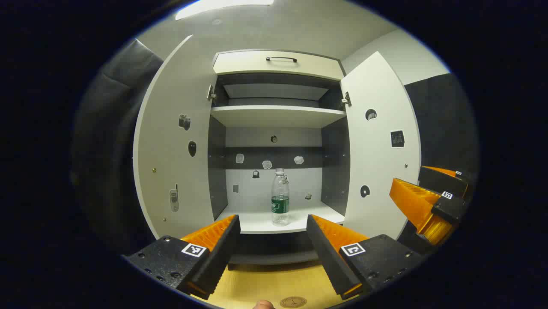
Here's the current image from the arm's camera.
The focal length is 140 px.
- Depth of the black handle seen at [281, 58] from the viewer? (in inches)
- 14.8 in
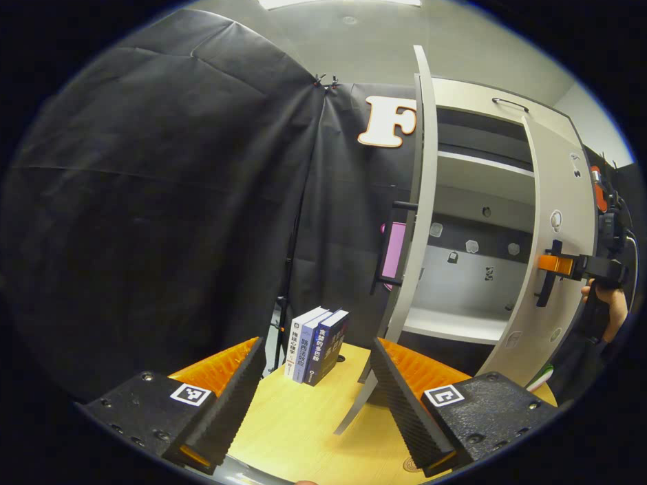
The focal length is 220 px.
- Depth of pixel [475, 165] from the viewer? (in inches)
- 15.7 in
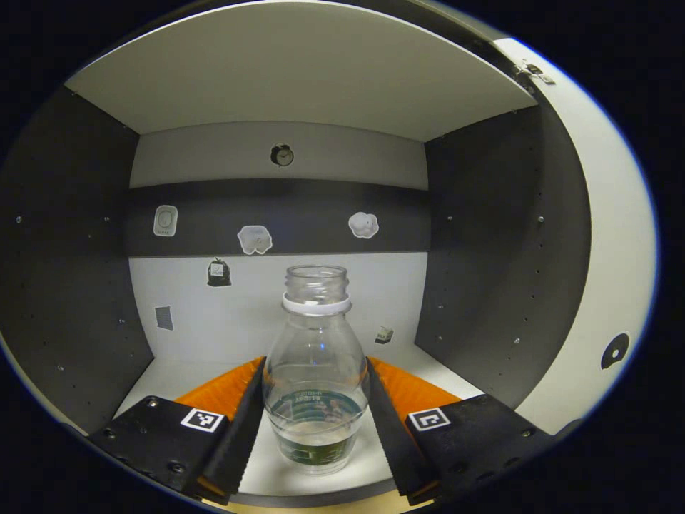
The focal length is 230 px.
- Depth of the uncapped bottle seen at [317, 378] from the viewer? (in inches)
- 4.1 in
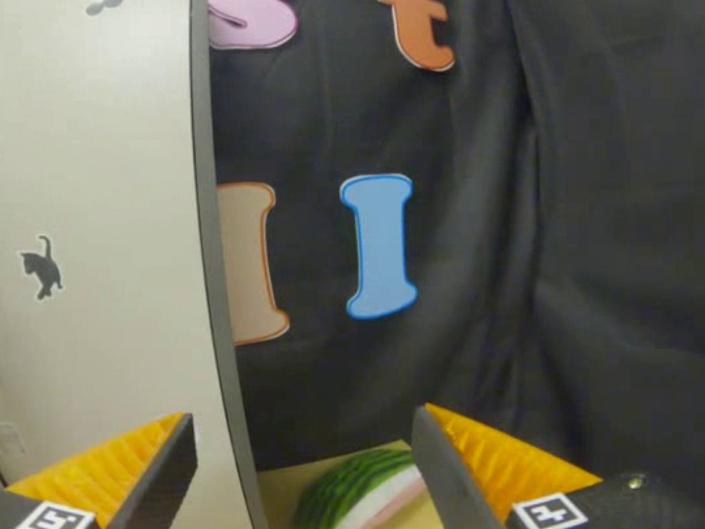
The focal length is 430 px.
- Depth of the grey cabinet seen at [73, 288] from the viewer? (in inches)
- 10.7 in
